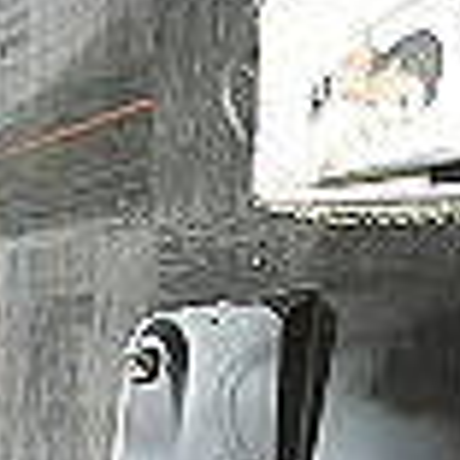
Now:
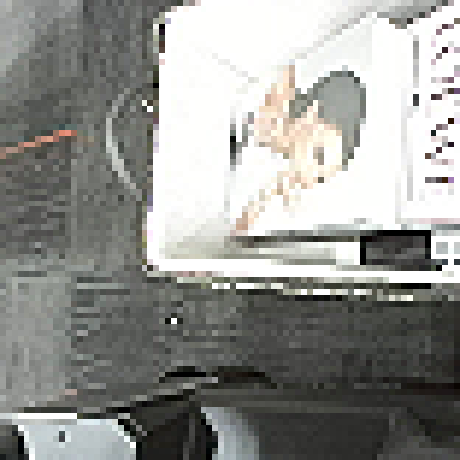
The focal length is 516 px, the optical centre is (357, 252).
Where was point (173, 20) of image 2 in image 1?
out of view
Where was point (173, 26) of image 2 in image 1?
[268, 2]
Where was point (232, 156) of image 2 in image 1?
[315, 110]
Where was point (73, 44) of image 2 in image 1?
[146, 25]
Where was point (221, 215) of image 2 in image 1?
[304, 162]
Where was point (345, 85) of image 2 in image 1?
[422, 43]
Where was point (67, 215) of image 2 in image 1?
[150, 176]
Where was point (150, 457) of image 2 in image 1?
[293, 329]
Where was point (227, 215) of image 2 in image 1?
[309, 162]
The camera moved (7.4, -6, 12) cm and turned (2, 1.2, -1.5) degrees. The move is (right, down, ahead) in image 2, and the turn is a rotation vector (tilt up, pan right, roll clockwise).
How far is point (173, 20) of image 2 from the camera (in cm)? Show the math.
Same point in image 1: out of view, so can't triangulate
Depth by eye ≈ 53.3 cm
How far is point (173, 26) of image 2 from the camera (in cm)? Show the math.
Same point in image 1: (268, 2)
Lens distortion: small
With the camera's turn undone = (268, 2) rotated by (-2, -1.2, 1.5) degrees = (265, 21)
Shift in x = 265 - 173 = 92 px
Pixels from centre = 265 - 357 = -92 px
Depth = (focal length · move right - pixels from centre · move ahead) / shift = (516 · 7.4 - (-92) · 12) / 92 = (3818.4 - (-1104)) / 92 = 4922.4 / 92 = 53.5 cm
